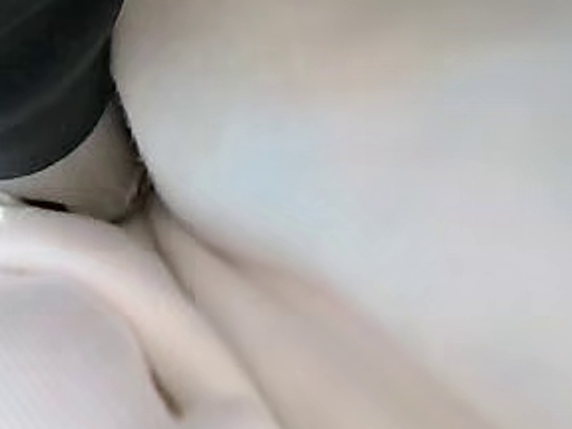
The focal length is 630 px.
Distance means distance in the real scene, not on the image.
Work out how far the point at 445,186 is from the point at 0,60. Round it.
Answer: 5 centimetres.
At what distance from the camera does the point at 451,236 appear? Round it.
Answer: 7 centimetres.
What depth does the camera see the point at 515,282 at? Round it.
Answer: 7 centimetres.
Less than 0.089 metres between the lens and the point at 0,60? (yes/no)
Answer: Yes.
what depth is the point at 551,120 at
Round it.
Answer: 7 centimetres.
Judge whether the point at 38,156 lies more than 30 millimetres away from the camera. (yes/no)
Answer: Yes.
